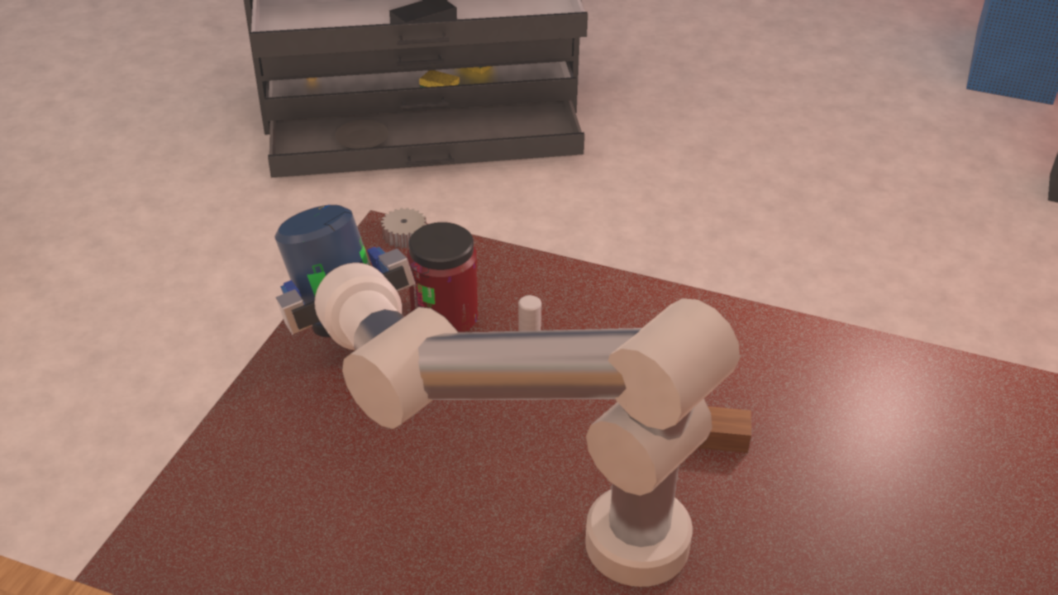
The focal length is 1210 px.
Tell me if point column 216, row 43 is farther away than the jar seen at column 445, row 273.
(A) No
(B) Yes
B
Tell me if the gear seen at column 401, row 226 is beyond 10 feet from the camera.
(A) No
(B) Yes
A
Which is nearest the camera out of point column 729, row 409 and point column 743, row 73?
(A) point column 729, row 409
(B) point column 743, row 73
A
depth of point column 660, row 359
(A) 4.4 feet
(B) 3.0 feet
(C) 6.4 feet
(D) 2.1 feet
B
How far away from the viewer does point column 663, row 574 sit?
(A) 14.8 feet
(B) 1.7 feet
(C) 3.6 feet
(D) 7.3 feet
C
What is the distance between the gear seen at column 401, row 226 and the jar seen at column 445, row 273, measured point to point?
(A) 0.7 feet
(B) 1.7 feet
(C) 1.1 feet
A
